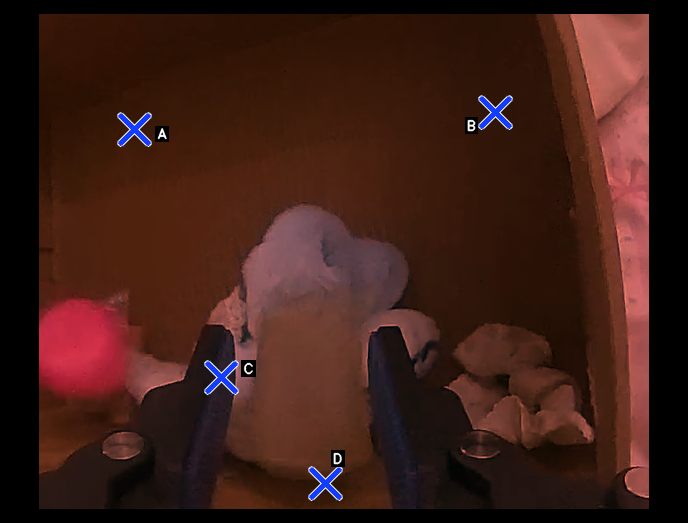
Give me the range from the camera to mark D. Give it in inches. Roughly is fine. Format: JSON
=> {"estimate_in": 7}
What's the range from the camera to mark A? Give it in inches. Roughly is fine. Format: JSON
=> {"estimate_in": 10}
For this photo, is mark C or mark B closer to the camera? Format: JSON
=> {"estimate": "mark C"}
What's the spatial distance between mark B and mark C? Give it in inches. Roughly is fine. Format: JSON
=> {"estimate_in": 6}
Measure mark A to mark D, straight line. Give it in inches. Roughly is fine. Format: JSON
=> {"estimate_in": 8}
